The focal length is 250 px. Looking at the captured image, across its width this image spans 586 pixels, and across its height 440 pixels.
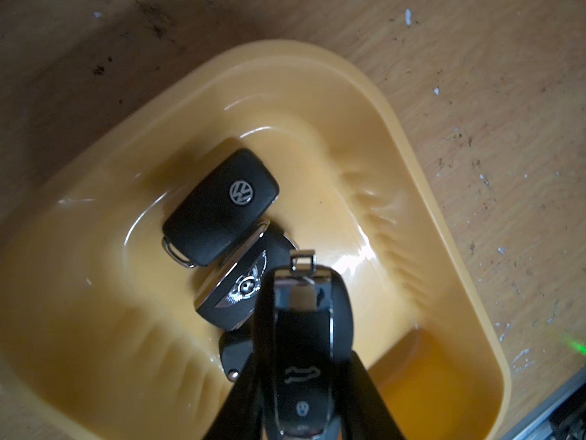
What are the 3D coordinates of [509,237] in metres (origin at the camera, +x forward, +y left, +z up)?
(0.209, -0.188, -0.014)

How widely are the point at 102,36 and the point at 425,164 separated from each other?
0.652ft

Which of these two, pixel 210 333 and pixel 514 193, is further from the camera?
pixel 514 193

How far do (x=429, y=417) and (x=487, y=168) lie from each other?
7.27 inches

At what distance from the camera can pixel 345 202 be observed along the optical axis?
162 millimetres

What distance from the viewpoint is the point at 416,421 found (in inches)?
7.29

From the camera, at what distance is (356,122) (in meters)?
0.120

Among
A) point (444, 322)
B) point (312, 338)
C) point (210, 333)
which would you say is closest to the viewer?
point (312, 338)

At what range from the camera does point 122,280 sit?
14.1 centimetres

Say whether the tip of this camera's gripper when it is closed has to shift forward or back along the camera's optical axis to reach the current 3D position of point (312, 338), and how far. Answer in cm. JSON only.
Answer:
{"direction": "back", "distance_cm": 2.2}

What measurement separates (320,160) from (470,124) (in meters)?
0.119

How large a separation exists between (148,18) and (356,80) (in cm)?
10.7

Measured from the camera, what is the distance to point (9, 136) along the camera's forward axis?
12.1cm

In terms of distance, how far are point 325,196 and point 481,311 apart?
0.114 metres

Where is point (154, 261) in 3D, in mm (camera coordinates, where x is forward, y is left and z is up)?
(143, 79, -22)

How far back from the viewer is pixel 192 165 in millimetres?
136

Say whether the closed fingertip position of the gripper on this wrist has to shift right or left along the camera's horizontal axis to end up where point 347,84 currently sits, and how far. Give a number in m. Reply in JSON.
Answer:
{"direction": "right", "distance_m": 0.020}

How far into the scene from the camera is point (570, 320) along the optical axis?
0.837ft

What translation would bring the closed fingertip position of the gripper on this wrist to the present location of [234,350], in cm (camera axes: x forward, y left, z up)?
(5.4, 3.7, -2.3)

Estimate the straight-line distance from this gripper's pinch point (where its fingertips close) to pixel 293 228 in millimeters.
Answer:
78

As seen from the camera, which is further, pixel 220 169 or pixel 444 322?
pixel 444 322

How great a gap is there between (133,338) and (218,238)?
7.6 cm

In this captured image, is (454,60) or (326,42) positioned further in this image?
(454,60)

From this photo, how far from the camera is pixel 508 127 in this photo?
185 mm

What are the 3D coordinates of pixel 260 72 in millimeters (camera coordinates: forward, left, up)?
(95, 12, 53)

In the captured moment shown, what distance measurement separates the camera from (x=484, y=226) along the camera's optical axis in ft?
0.656

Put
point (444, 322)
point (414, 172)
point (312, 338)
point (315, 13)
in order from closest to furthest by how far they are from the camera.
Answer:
point (312, 338), point (414, 172), point (315, 13), point (444, 322)
